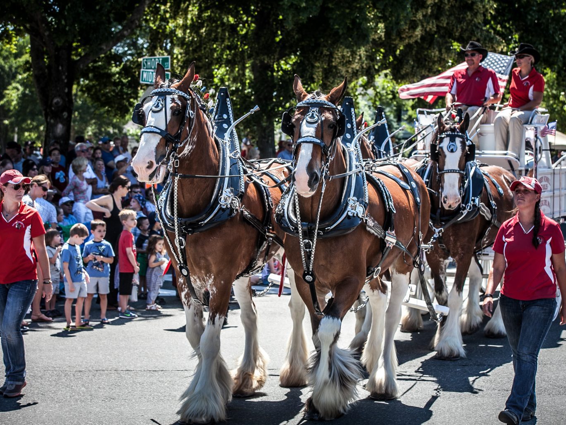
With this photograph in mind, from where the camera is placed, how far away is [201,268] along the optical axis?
217 inches

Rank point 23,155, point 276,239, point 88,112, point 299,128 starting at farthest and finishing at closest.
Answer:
point 88,112
point 23,155
point 276,239
point 299,128

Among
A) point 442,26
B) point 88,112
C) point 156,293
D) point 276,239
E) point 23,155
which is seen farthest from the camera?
point 88,112

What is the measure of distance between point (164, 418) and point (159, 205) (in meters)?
1.74

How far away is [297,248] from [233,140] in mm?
1412

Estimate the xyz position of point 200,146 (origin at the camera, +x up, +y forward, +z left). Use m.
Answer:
(0.54, 5.56, 0.67)

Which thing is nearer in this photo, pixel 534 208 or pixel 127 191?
pixel 534 208

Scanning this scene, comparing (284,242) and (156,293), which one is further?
(156,293)

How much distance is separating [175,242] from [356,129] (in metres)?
2.13

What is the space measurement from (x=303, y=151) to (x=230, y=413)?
2.36 meters

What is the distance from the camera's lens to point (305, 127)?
501cm

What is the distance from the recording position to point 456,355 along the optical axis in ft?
24.3

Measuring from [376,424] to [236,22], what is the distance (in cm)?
1410

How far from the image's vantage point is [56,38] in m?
12.6

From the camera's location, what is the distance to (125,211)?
972cm

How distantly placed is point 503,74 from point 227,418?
8355 mm

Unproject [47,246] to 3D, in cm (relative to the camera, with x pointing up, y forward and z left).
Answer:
(-47, 949, 330)

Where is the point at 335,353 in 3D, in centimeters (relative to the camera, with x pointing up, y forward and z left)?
(-110, 529, -41)

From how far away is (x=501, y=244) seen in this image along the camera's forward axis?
17.4 feet

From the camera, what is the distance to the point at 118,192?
10763mm

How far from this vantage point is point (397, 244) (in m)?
6.04

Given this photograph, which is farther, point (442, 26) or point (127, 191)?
point (442, 26)

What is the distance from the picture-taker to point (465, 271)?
308 inches
